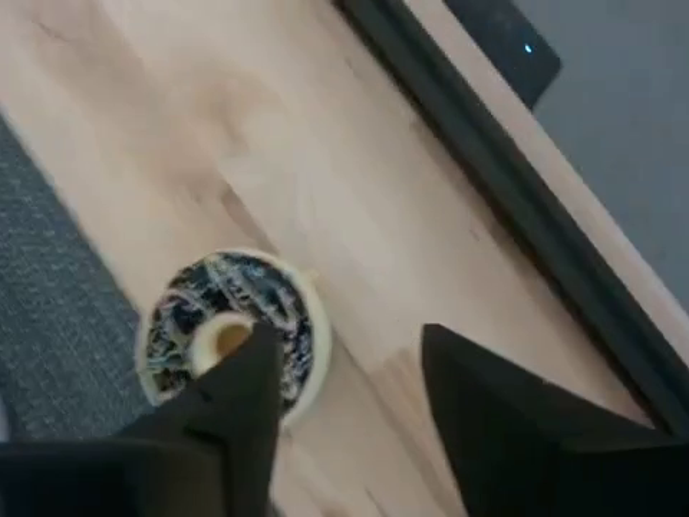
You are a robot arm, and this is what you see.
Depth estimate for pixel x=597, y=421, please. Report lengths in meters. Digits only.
0.064
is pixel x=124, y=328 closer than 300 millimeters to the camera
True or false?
true
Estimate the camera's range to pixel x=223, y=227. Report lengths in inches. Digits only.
8.7
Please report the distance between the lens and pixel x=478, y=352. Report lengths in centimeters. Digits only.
9.1
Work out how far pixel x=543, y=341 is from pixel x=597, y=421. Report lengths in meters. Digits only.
0.174
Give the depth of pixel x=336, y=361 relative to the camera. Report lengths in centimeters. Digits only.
21.9
